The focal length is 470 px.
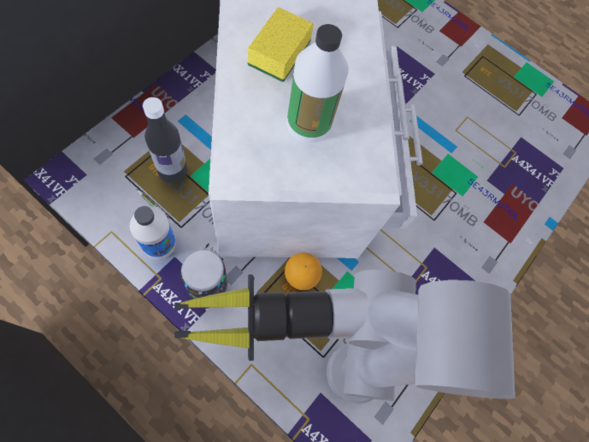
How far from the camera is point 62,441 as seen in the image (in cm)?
89.7

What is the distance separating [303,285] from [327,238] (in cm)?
10.4

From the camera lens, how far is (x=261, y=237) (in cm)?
80.7

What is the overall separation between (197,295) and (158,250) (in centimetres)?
11.7

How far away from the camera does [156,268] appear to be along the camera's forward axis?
35.07 inches

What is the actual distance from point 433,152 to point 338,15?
396mm

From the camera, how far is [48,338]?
58.84 inches

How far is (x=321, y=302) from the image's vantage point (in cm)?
55.4

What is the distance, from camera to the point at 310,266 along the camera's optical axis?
2.806 ft

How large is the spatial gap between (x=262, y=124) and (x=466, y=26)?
0.776 meters

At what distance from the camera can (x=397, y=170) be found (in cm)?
72.1

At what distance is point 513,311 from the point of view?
1674mm

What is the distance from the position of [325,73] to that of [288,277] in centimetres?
41.6

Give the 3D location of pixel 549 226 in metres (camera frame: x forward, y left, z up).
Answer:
(1.004, -0.550, -0.013)

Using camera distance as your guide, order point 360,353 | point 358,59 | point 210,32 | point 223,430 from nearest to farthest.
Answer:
point 360,353, point 358,59, point 210,32, point 223,430

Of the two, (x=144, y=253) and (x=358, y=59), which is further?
(x=144, y=253)

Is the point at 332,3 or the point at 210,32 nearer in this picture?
the point at 332,3

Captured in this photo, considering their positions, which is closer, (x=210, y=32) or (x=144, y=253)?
(x=144, y=253)

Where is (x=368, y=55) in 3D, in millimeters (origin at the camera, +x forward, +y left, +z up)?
(772, -123, 277)

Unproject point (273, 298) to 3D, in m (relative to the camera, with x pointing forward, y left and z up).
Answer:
(0.549, 0.025, -0.091)

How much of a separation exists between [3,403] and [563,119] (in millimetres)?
1311

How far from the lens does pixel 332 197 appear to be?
672 mm

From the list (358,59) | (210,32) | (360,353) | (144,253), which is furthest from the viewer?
(210,32)
